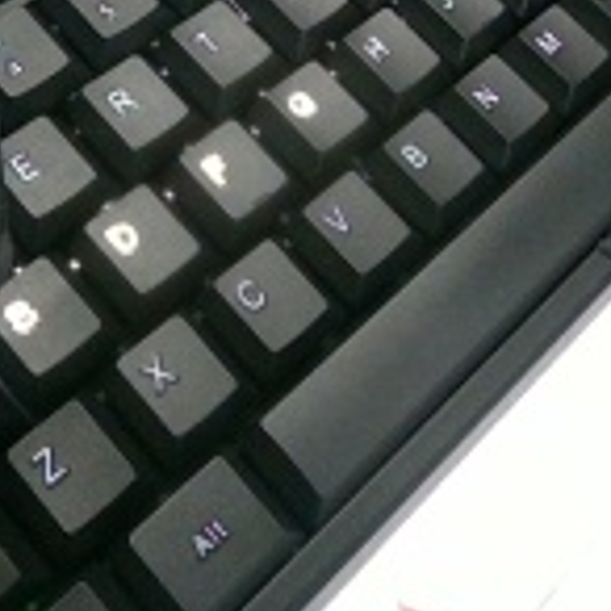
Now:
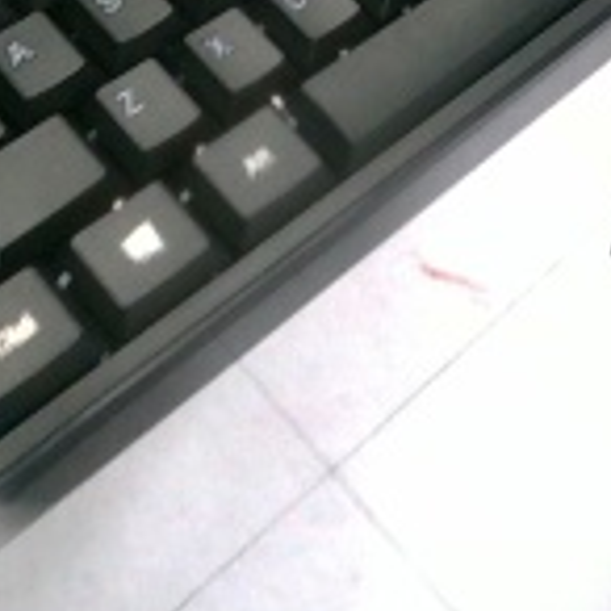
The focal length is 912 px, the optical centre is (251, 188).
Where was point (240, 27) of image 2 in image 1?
[185, 338]
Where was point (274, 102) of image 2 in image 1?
[227, 435]
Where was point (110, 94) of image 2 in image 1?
[26, 456]
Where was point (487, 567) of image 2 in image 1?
out of view
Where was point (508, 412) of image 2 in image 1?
out of view
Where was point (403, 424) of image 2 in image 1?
out of view
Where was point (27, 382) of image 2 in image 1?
out of view
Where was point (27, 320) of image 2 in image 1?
out of view
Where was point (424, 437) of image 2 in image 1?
out of view
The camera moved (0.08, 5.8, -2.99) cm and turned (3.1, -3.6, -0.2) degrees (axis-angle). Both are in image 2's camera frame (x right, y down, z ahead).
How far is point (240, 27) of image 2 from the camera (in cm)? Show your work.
In image 1: (185, 338)
Lens distortion: small
With the camera's turn undone = (185, 338) rotated by (-3.1, 3.6, 0.2) degrees = (241, 389)
Parallax in y = 389 − 27 = 362 px
Pixels from centre = 389 − 188 = 201 px
Depth = (focal length × move down − pixels from centre × move ahead) ÷ parallax = (912 × 5.8 − 201 × (-2.99)) ÷ 362 = (5289.6 − (-600.99)) ÷ 362 = 5890.59 ÷ 362 = 16.3 cm
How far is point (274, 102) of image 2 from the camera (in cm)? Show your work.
In image 1: (227, 435)
Lens distortion: small
With the camera's turn undone = (227, 435) rotated by (-3.1, 3.6, 0.2) degrees = (283, 489)
Parallax in y = 489 − 102 = 387 px
Pixels from centre = 489 − 188 = 301 px
Depth = (focal length × move down − pixels from centre × move ahead) ÷ parallax = (912 × 5.8 − 301 × (-2.99)) ÷ 387 = (5289.6 − (-899.99)) ÷ 387 = 6189.59 ÷ 387 = 16.0 cm
